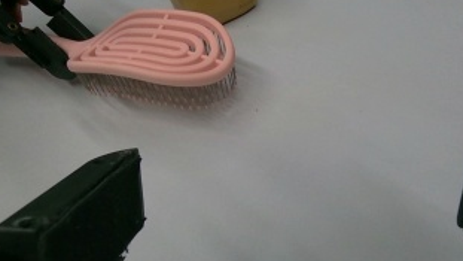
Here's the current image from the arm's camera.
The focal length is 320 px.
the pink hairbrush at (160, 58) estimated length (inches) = 4.7
